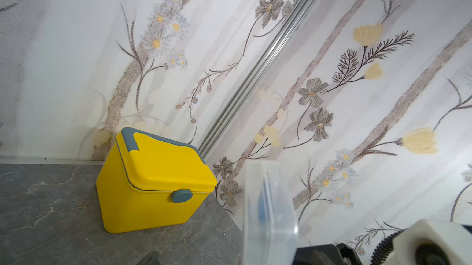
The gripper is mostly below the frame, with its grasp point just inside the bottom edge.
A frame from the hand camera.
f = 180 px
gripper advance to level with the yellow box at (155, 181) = 20.3 centimeters
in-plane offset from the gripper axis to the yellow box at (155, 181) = left: 14.2 centimeters, down: 9.2 centimeters
